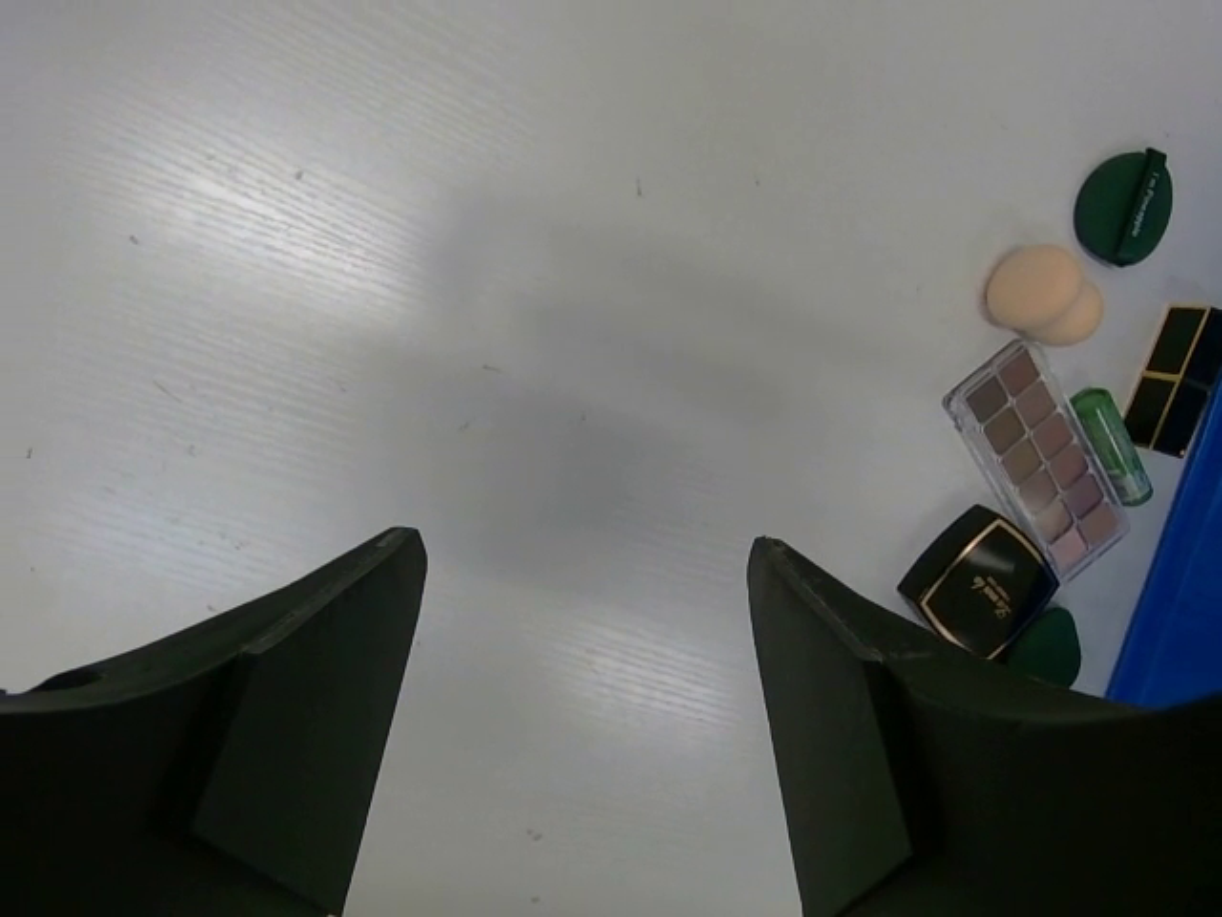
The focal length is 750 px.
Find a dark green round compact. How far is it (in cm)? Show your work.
Position in the image: (1121, 211)
Edge pixels: (1123, 155), (1123, 264)
Apparent size = 264 - 155 = 109 px
True size ~ 5.0 cm
Distance = focal length * true size / apparent size = 750 * 5.0 / 109 = 34.4 cm
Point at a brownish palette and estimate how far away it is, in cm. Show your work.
Position in the image: (1016, 421)
Edge pixels: (995, 487), (1084, 434)
Apparent size = sqrt((1084 - 995)**2 + (487 - 434)**2) = 104 px
True size ~ 5.4 cm
Distance = focal length * true size / apparent size = 750 * 5.4 / 104 = 38.9 cm
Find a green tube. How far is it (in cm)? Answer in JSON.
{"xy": [1096, 411], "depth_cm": 37.2}
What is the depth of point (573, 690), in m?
0.361
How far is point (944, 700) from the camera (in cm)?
6.8
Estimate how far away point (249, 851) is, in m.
0.082
